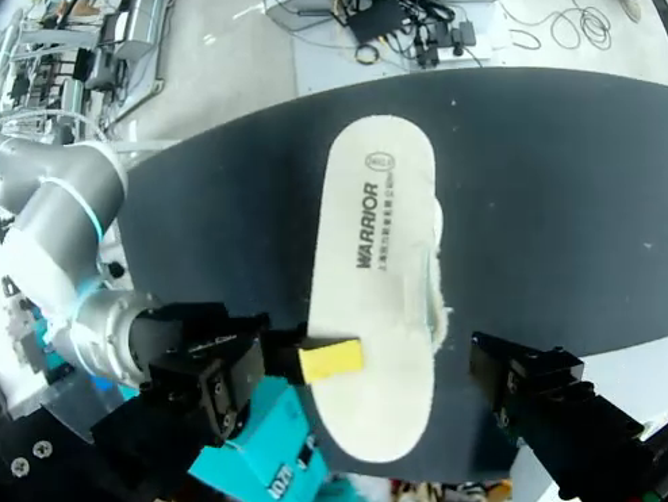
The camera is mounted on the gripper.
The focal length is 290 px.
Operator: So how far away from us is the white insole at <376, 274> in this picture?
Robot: 16.7 cm
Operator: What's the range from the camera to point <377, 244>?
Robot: 16.5 cm
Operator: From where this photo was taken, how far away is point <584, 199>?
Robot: 21.4 cm
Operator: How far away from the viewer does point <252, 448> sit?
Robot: 30.9 cm
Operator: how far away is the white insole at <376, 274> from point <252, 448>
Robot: 32.3 cm
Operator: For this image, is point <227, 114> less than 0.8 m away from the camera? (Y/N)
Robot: N
